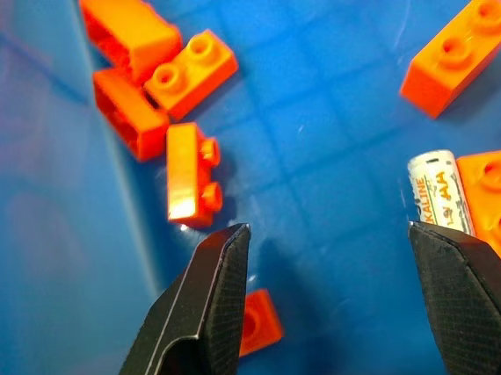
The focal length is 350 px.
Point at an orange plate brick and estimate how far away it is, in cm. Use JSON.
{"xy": [182, 82], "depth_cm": 12.6}
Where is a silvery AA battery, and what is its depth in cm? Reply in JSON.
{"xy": [440, 199], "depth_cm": 10.5}
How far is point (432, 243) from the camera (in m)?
0.089
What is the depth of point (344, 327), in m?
0.108
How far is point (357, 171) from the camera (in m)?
0.123
